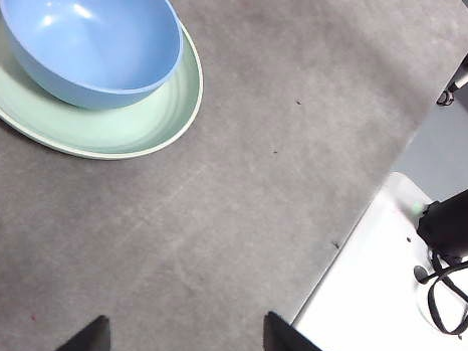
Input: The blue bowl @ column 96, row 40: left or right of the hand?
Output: left
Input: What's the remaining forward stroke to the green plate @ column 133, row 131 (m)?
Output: 0.277
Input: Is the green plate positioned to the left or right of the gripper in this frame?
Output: left
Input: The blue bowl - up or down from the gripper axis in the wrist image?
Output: up
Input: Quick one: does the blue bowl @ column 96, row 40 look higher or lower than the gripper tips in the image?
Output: higher
